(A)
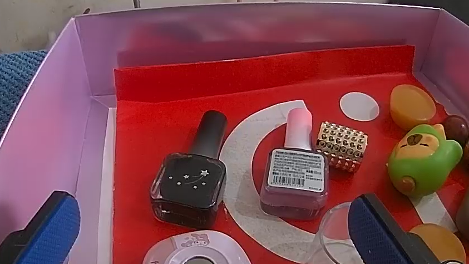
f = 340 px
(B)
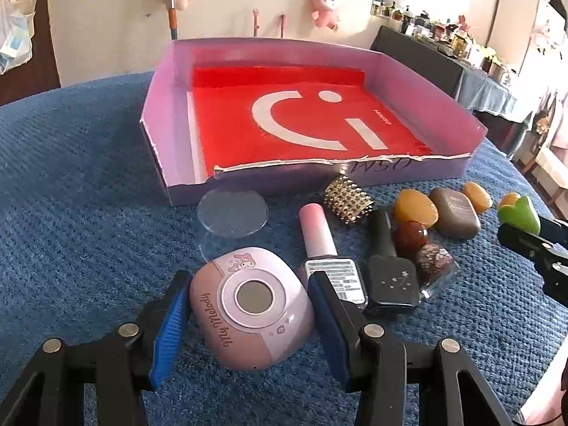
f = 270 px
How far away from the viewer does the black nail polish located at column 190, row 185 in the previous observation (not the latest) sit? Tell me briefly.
Roughly 16.4 centimetres from the viewpoint.
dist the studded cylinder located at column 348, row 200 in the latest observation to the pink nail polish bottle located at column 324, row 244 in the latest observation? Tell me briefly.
Roughly 4.0 centimetres.
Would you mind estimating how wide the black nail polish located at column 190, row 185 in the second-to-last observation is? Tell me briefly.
Around 3.3 centimetres across.
